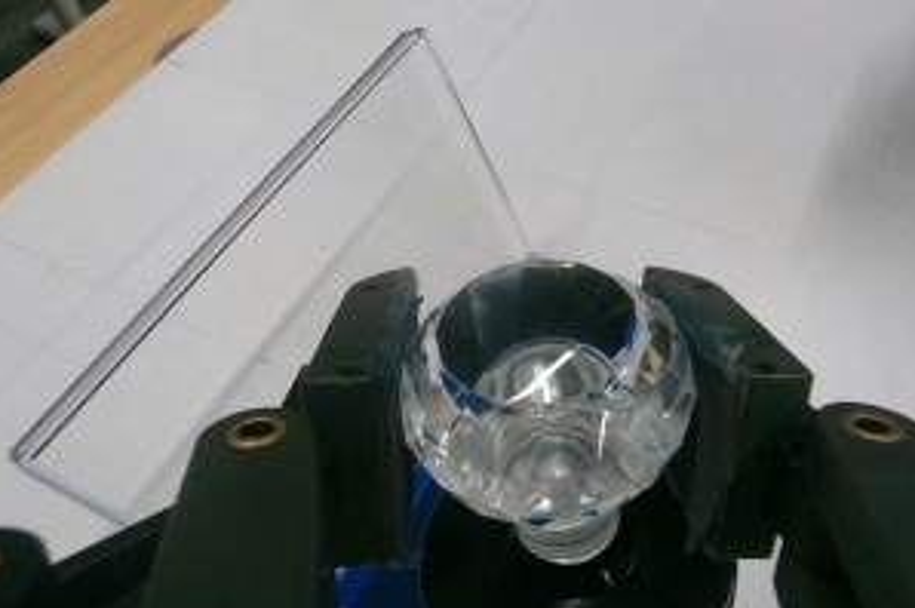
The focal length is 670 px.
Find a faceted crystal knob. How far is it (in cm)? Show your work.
Pixel: (520, 431)
Endpoints: (435, 312), (660, 472)
Size in pixels = sqrt((660 - 435)**2 + (472 - 312)**2) = 276 px
Physical size ~ 4.0 cm
Depth = focal length * physical size / size in pixels = 670 * 4.0 / 276 = 9.7 cm
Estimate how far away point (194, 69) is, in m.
0.317
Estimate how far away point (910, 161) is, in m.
0.263
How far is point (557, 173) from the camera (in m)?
0.269
